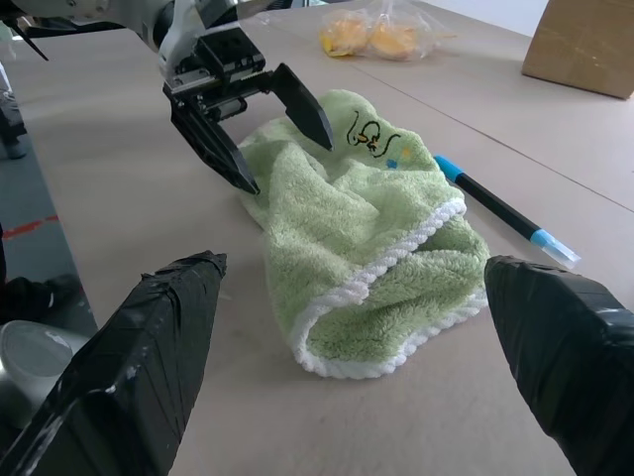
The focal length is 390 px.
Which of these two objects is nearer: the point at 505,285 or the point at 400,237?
the point at 505,285

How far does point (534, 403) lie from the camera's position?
3.05 inches

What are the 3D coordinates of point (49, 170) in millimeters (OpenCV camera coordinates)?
(-236, -61, 347)

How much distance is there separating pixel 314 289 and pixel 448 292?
7.7 centimetres

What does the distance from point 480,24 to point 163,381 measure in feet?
2.764

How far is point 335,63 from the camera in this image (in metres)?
0.547

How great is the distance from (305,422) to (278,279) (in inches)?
2.72

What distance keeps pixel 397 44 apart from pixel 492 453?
0.513 meters

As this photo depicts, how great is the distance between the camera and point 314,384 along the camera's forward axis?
19.4cm

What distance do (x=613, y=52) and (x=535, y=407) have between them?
0.568m

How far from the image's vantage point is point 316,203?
0.229m

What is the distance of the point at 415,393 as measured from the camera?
0.192 m

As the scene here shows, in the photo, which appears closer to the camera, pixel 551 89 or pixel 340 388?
pixel 340 388

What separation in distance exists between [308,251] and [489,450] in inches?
4.85

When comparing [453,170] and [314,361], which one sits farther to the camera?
[453,170]

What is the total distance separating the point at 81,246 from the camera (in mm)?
274

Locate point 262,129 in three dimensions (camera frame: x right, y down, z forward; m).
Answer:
(-0.042, -0.090, 0.325)

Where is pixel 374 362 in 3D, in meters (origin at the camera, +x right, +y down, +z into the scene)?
(0.032, 0.063, 0.199)

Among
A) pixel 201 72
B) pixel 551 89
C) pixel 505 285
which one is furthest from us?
pixel 551 89

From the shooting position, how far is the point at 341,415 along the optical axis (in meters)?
0.184

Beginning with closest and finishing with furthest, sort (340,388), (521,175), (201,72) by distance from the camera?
(340,388)
(201,72)
(521,175)

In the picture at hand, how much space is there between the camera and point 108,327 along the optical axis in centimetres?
6.3

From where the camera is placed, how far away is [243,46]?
0.901 feet
